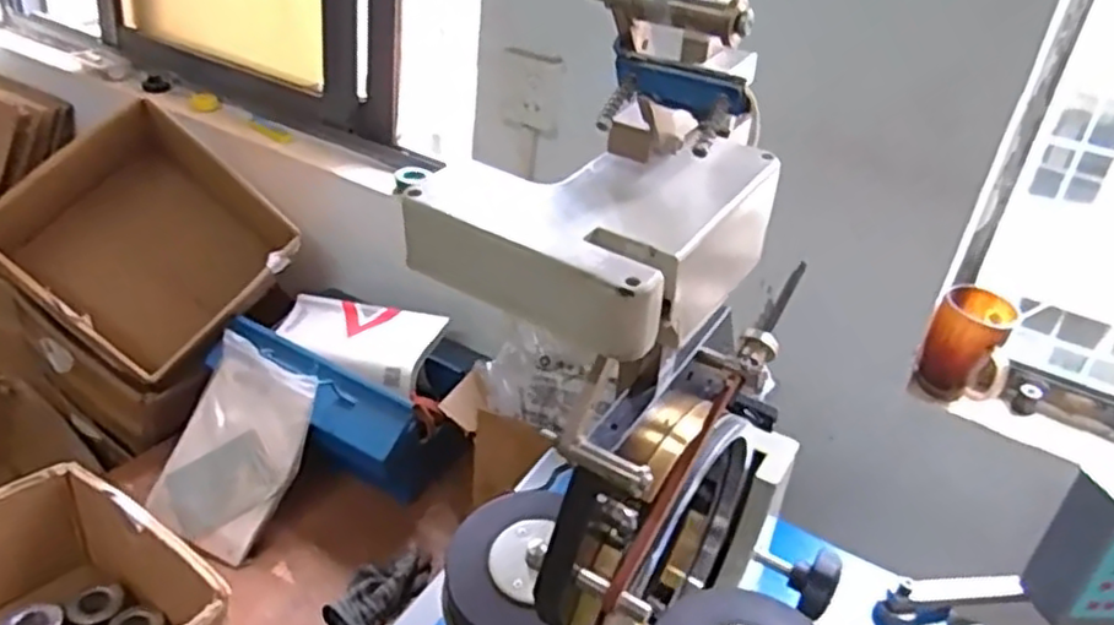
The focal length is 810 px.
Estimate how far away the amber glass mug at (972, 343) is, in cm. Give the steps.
Edge pixels: (976, 285), (943, 401)
True size: about 13.8 cm
Size in pixels = sqrt((976 - 943)^2 + (401 - 285)^2) = 121 px
Distance from the camera = focal length * true size / size in pixels = 810 * 13.8 / 121 = 92.4 cm
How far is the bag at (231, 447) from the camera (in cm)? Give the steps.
Edge pixels: (280, 366), (196, 546)
True size: about 27.8 cm
Size in pixels = sqrt((280 - 196)^2 + (546 - 366)^2) = 199 px
Distance from the camera = focal length * true size / size in pixels = 810 * 27.8 / 199 = 113.2 cm
